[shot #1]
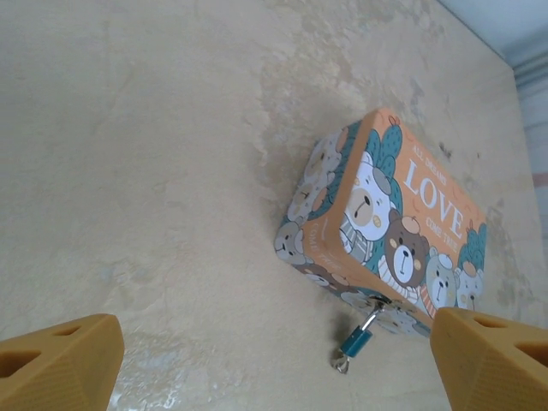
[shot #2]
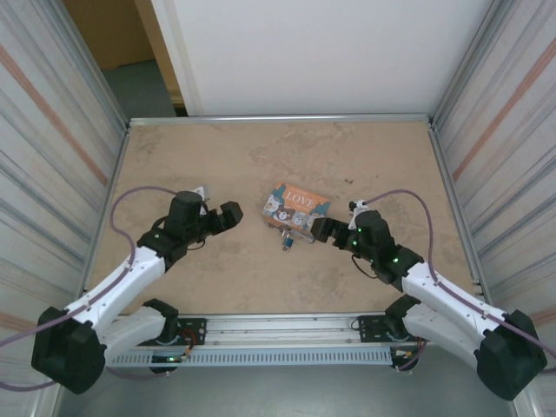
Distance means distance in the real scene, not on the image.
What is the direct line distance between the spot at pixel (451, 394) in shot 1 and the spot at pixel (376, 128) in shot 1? roughly 19.3 centimeters
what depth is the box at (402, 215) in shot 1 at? Close to 24.4 centimeters.
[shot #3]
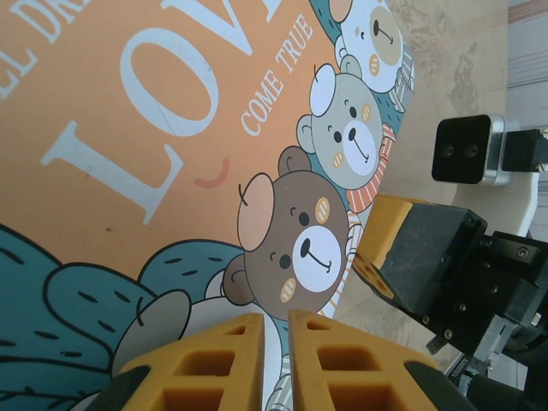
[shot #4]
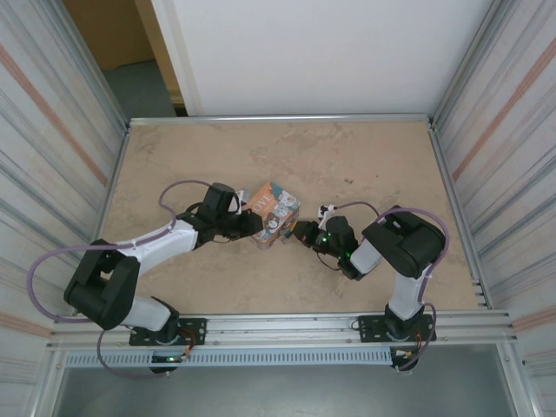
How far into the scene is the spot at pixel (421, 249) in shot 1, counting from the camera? That's 24.9 centimeters.
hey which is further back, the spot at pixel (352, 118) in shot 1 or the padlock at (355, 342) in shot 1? The spot at pixel (352, 118) in shot 1, it's more distant.
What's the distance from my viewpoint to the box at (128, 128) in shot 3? 7.2 centimeters or so.
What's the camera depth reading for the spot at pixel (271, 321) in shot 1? About 24.8 centimeters from the camera.
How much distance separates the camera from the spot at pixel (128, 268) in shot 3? Maybe 7.3 centimeters.
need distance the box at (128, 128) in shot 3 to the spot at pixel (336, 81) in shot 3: The distance is about 7.7 centimeters.
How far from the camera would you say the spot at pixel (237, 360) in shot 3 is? 6.5 centimeters or so.
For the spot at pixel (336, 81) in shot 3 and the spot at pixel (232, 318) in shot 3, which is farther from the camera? The spot at pixel (336, 81) in shot 3 is farther.
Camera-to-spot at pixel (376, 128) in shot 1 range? Depth: 24.5 centimeters.
